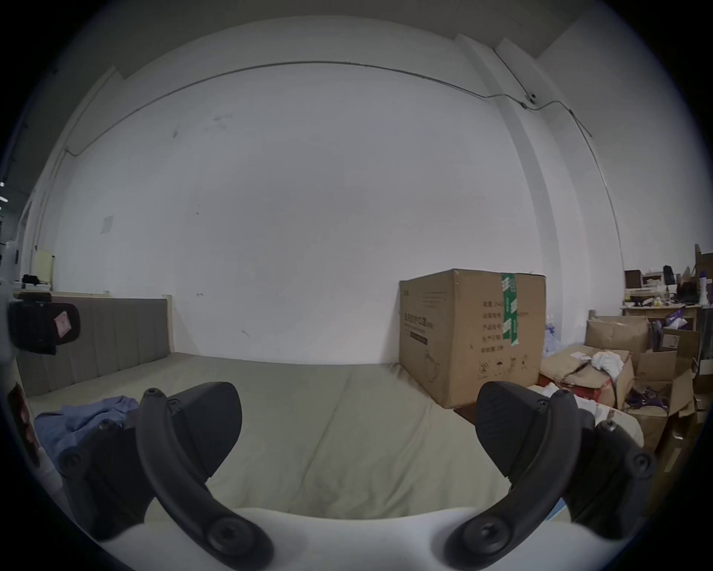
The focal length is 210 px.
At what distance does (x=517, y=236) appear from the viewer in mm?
1410

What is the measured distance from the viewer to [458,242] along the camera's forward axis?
132.8cm

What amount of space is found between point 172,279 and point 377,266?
1397 mm

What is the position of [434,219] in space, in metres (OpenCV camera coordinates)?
(0.524, -0.444, 1.317)

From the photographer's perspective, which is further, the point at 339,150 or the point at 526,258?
the point at 526,258

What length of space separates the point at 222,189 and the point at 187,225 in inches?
14.02

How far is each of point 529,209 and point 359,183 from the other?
1620mm

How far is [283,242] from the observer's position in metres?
1.20

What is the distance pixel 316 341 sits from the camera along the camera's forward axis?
118.6 cm

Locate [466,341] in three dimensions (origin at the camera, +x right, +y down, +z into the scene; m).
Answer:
(0.380, 0.190, 0.646)

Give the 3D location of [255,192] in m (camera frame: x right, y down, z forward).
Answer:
(-0.658, -0.609, 1.191)

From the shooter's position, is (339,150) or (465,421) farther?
(339,150)

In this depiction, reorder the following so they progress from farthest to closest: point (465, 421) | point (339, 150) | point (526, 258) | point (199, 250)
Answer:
point (526, 258) → point (339, 150) → point (199, 250) → point (465, 421)

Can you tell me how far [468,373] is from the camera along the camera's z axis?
0.64m

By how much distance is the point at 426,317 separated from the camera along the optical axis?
34.58 inches

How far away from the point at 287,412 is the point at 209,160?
5.671ft

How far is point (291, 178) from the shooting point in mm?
1224

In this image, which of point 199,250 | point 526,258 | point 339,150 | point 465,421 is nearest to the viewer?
point 465,421

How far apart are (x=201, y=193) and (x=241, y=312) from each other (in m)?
0.91

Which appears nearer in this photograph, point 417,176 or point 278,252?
point 278,252

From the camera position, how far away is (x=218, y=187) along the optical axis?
115.9 cm

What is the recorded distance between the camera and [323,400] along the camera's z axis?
71.6cm

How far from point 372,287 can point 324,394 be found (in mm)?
678
